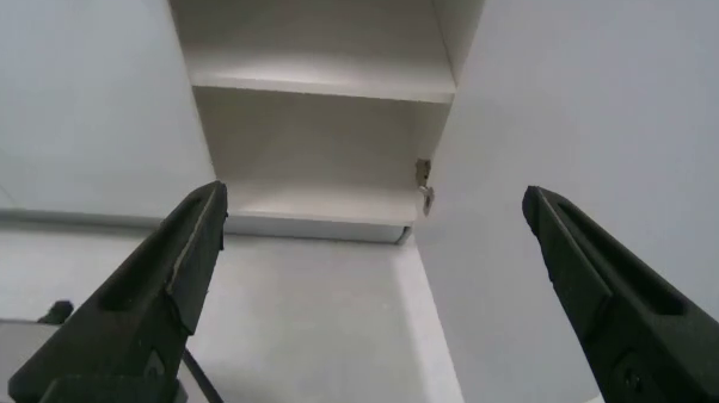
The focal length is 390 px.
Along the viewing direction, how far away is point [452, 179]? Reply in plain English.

Estimated at 57.9 centimetres.

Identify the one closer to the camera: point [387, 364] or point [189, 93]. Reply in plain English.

Point [189, 93], it seems.

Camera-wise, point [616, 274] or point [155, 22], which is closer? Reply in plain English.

Point [616, 274] is closer to the camera.

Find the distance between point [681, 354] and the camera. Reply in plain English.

Depth: 6.9 centimetres.

